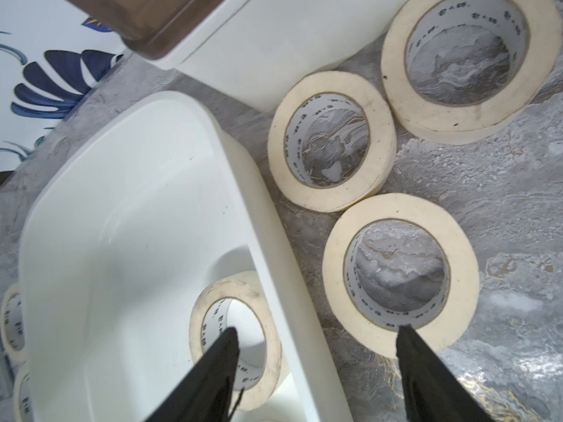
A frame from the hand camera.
If the arm is centered on the brown lid and needs to be centered on the roll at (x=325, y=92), does it move right or left in the camera view?
1. right
2. left

1

If y grows downward from the top of the photo, does the brown lid have a smaller y than the roll?
1. yes
2. no

1

If a cloth is pulled across the picture starting from the right edge, which gets covered first: the brown lid or the roll?
1. the roll
2. the brown lid

1

If you pan a magnifier upward starting at the photo's bottom edge, which of the roll or the brown lid does it pass over first?
1. the roll
2. the brown lid

1

Would a camera move just long enough to touch the brown lid be too short to touch the roll?
1. no
2. yes

2

Of the statements the roll is nearer or the brown lid is nearer, regarding closeness to the lens, which one holds?
1. the roll is nearer
2. the brown lid is nearer

2

